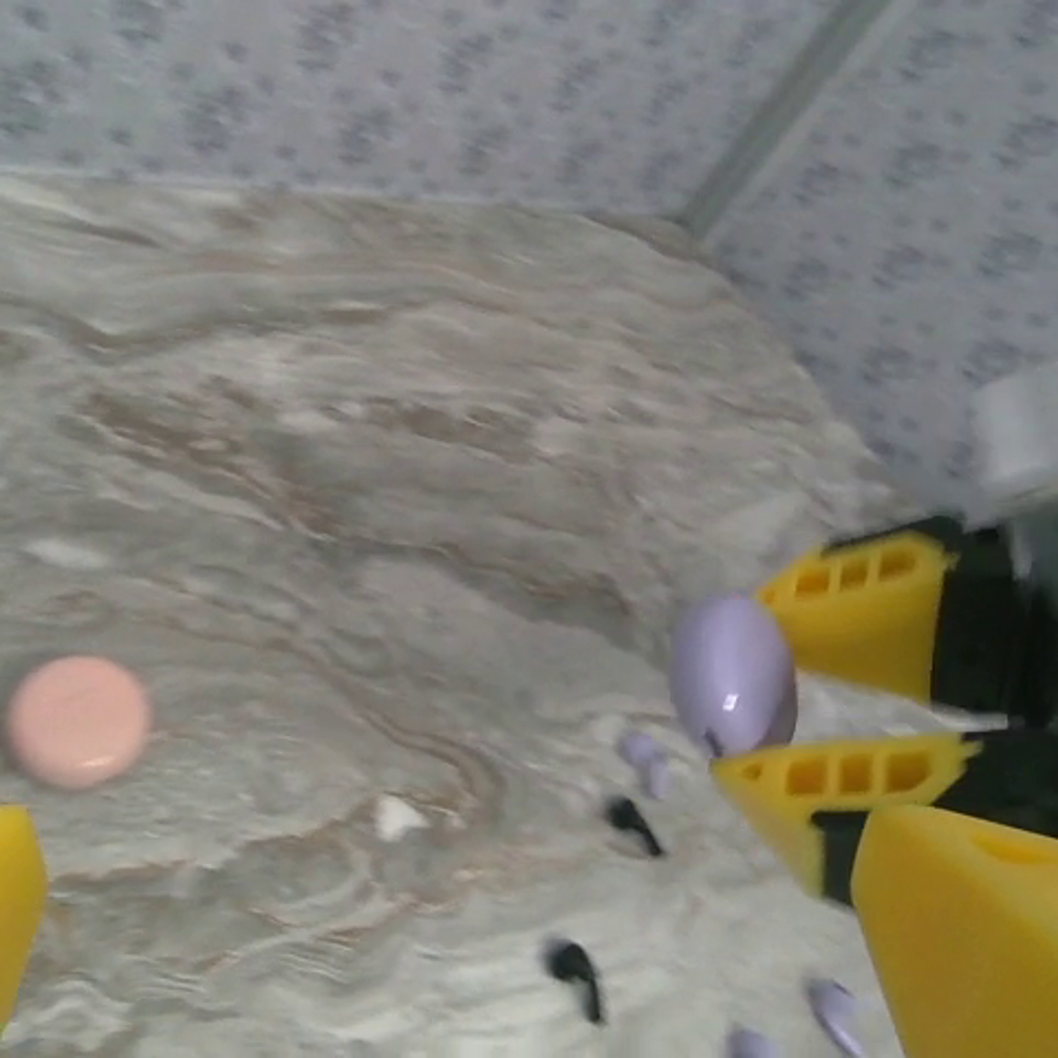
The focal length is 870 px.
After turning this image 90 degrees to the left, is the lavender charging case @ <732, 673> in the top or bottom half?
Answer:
top
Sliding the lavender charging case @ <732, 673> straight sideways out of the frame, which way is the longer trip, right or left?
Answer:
left
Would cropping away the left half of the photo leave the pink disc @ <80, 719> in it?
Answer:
no
